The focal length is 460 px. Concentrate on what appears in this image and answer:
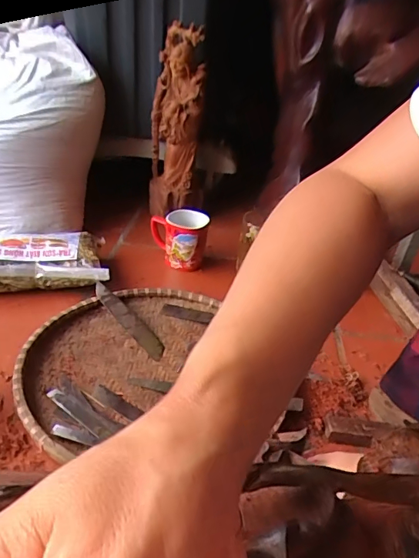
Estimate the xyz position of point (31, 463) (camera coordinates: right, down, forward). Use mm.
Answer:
(-188, 196, 483)

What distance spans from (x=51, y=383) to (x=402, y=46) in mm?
790

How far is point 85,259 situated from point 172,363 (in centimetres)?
23.2

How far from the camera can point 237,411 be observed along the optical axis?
6.47 inches

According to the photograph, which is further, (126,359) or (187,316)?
(187,316)

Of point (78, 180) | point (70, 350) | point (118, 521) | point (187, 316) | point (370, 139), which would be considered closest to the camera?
point (118, 521)

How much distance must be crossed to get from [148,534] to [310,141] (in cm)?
90.2

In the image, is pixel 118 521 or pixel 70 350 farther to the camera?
pixel 70 350

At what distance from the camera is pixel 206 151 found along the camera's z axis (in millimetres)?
946

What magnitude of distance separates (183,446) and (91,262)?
1.992ft

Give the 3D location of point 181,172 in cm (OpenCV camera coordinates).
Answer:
(-5.6, -21.4, 91.6)

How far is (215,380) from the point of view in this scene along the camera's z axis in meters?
0.17

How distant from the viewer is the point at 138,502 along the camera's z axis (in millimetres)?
124

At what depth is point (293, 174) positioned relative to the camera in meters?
0.95

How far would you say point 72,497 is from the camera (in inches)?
4.86

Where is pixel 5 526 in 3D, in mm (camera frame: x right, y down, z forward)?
(-55, 66, 122)

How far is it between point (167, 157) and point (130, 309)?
35.8cm

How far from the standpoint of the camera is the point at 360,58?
0.81 metres

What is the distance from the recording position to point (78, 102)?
85.0 centimetres

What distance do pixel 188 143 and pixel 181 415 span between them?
797 mm

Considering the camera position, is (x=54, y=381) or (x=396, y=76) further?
(x=396, y=76)

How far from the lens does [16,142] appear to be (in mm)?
801

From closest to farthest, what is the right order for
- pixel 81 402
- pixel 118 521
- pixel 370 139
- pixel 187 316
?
pixel 118 521, pixel 370 139, pixel 81 402, pixel 187 316
